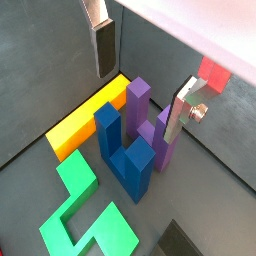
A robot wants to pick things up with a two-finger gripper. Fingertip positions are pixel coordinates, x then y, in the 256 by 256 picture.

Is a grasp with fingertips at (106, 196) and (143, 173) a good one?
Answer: No

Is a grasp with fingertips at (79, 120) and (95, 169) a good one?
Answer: No

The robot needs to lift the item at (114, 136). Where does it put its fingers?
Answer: [[89, 151], [134, 125]]

